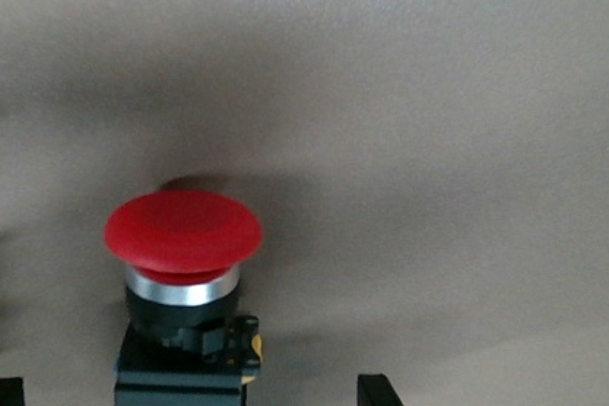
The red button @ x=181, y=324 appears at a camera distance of 14.3 cm.
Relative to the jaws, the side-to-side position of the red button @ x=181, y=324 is 0.1 cm to the left.
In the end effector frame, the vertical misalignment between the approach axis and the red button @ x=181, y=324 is 2.5 cm up.
